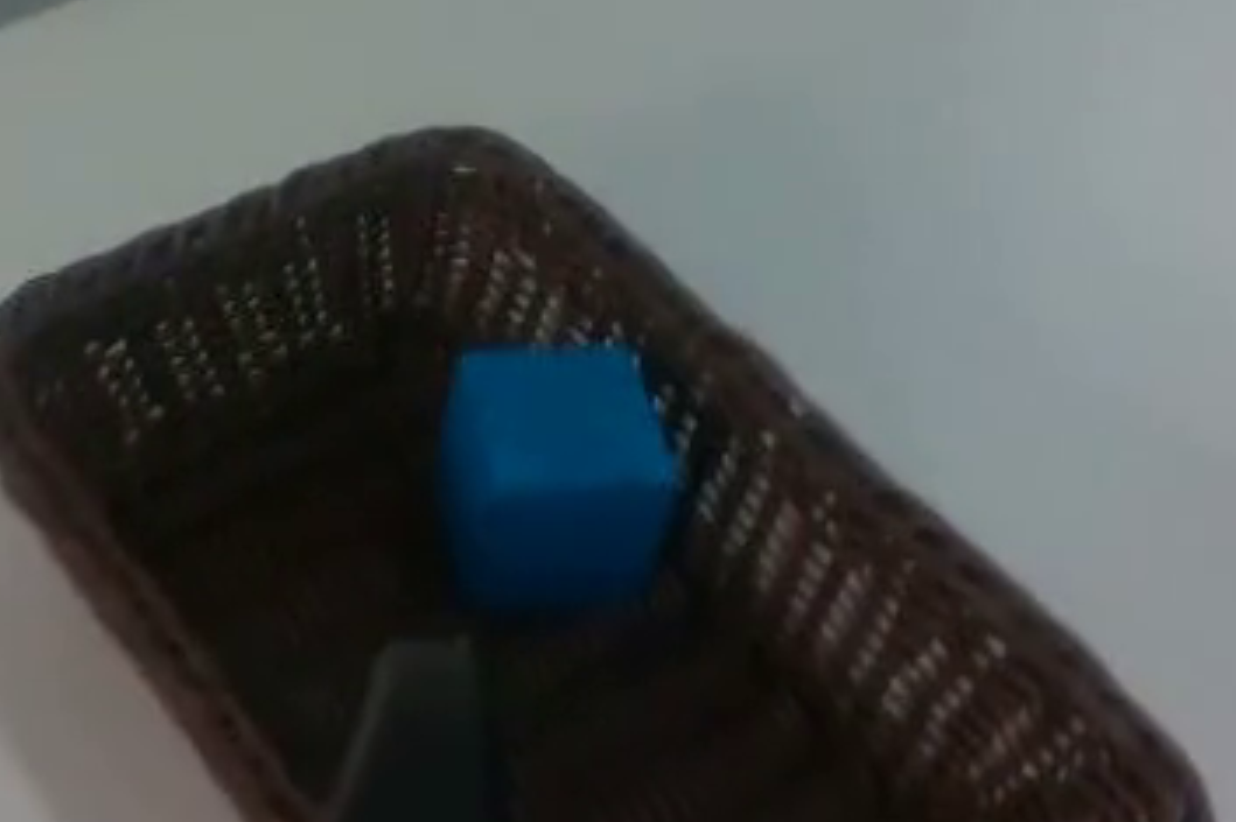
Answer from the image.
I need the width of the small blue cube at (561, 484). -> ~66 mm.
